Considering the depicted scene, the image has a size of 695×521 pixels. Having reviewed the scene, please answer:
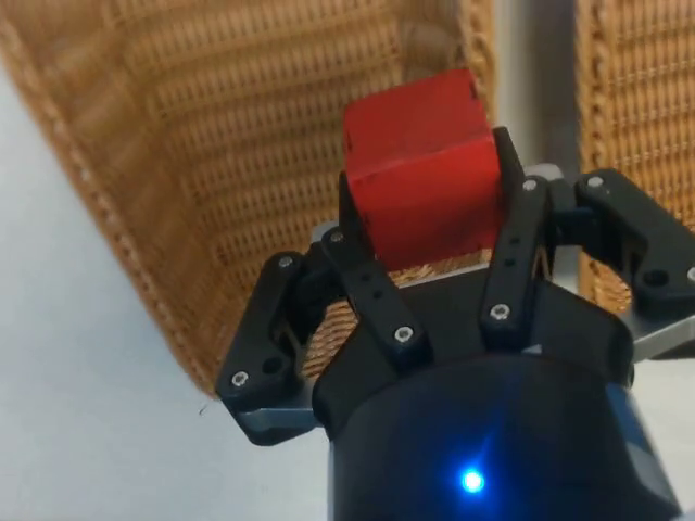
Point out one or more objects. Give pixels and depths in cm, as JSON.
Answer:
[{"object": "cube", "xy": [421, 162], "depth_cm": 18.8}]

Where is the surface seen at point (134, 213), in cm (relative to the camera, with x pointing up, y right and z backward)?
(3.0, -11.0, -33.8)

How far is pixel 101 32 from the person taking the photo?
312 millimetres

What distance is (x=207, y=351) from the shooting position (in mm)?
407

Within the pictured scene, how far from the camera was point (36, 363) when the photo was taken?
18.61 inches

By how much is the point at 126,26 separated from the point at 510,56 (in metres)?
0.192

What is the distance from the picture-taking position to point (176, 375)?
495mm

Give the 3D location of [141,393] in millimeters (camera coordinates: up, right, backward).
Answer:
(-92, -158, -505)

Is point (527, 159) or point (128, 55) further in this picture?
point (527, 159)

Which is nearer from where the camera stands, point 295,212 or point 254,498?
point 295,212

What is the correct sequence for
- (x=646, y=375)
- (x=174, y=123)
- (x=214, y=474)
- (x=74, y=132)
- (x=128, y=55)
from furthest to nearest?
(x=214, y=474) → (x=646, y=375) → (x=174, y=123) → (x=128, y=55) → (x=74, y=132)

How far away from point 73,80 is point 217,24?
0.239 ft

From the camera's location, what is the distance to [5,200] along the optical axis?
0.382m

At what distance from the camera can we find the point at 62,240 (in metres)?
0.404

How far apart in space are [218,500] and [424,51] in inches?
18.13

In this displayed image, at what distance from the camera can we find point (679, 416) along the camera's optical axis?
0.582 m

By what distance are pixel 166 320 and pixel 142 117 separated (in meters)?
0.111

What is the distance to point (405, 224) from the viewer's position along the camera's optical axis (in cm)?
20.3
